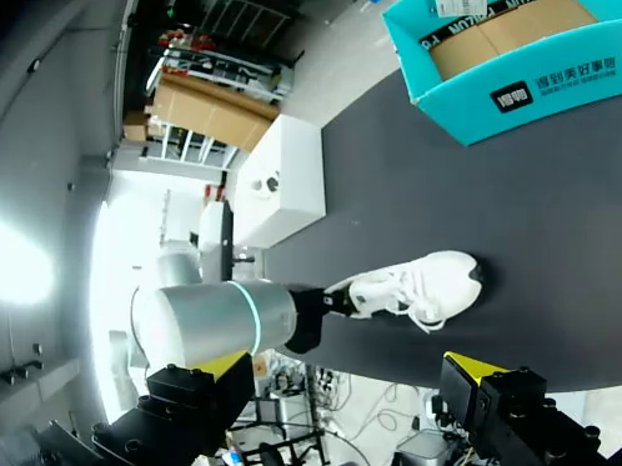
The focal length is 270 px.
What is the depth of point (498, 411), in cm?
6.2
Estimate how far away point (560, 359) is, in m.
0.265
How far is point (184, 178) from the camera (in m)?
4.363
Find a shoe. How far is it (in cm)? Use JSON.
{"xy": [431, 287], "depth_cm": 37.4}
